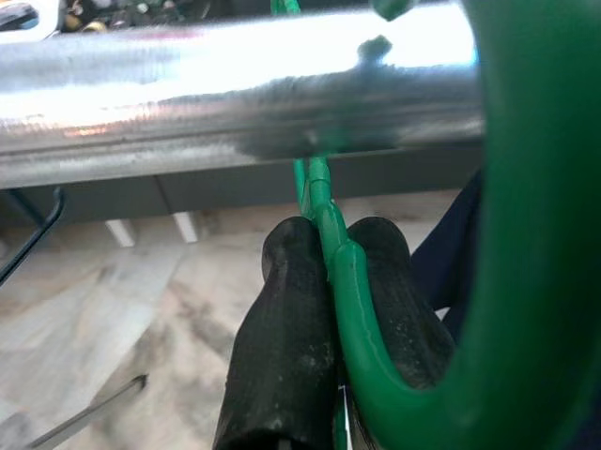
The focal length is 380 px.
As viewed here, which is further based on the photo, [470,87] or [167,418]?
[167,418]

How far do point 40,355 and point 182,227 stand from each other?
44.2 centimetres

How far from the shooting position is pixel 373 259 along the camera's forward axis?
0.073m

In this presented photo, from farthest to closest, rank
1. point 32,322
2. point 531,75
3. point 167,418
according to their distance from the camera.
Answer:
point 32,322 → point 167,418 → point 531,75

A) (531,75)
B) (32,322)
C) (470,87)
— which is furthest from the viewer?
(32,322)

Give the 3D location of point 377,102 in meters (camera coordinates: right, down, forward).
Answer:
(0.016, -0.026, 0.078)

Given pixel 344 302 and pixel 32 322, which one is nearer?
pixel 344 302

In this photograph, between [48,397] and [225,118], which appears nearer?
[225,118]

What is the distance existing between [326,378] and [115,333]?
99.2 centimetres

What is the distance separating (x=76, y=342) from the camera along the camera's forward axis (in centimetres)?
90.0

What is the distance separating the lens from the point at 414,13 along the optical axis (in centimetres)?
5.3

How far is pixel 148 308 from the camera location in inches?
37.34

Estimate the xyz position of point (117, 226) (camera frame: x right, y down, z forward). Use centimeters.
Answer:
(-49.0, -0.4, 101.1)

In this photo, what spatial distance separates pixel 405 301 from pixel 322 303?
14mm

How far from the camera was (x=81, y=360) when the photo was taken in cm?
87.0

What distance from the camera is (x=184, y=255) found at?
1.051m

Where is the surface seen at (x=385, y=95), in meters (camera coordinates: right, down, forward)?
(0.016, -0.024, 0.069)

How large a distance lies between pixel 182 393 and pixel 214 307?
210 mm

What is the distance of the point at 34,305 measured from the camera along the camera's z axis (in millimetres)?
968

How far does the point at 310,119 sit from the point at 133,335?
37.83 inches

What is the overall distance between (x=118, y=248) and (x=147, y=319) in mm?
266

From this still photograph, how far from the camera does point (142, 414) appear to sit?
78.9 cm

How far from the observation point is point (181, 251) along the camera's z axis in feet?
3.475
